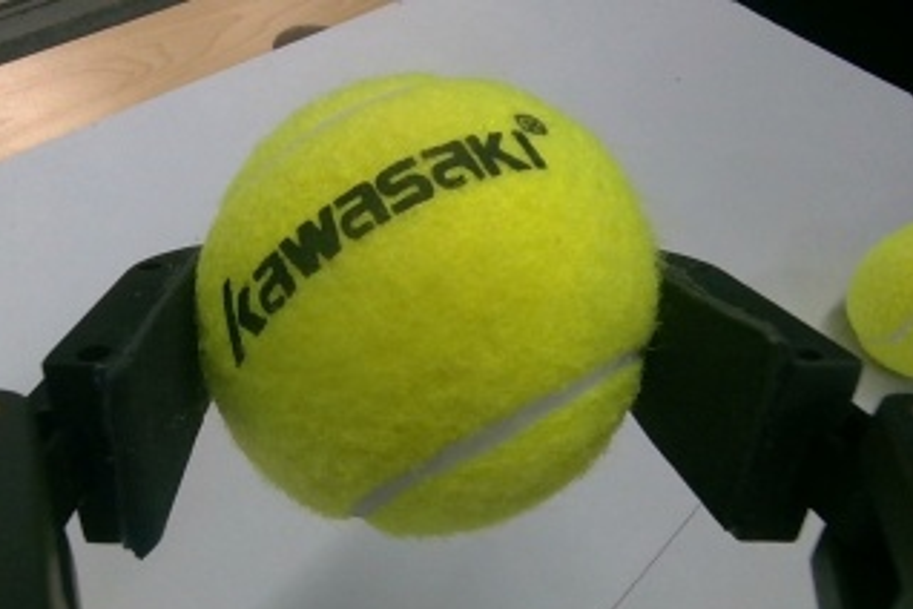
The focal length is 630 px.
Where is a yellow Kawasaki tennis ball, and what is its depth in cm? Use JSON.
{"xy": [429, 271], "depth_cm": 6.0}
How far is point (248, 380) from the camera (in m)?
0.069
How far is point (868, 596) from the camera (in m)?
0.067
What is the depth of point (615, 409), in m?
0.072
